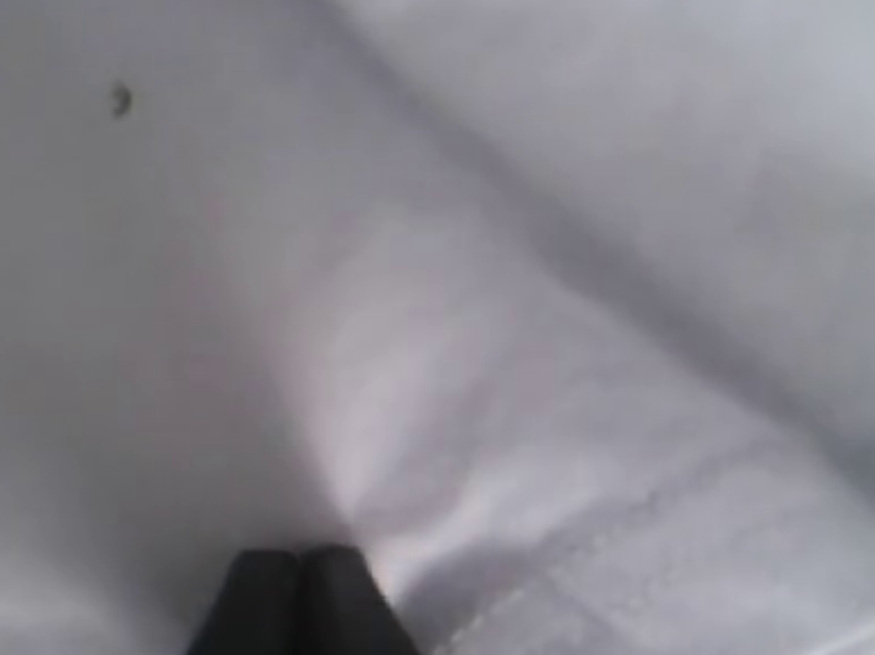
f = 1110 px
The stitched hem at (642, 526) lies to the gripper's right.
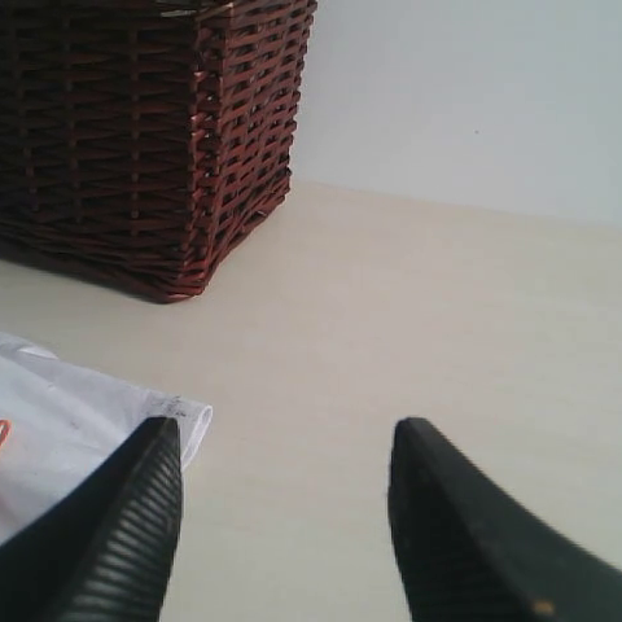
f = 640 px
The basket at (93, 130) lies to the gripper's left.
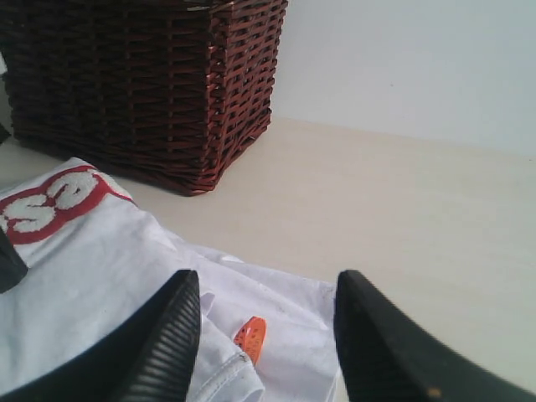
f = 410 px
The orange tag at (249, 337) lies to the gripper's left.
